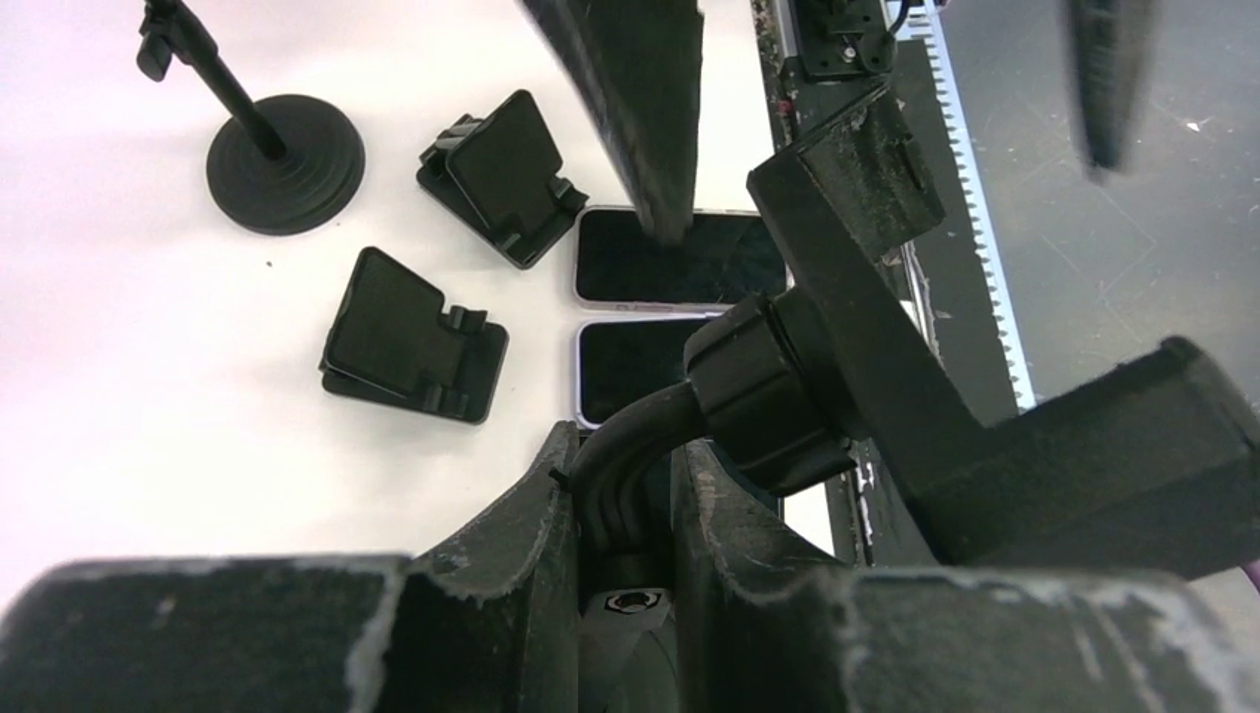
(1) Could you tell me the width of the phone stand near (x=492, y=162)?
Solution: 0.104 m, roughly.
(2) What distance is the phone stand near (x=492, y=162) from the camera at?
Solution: I'd say 0.388 m.
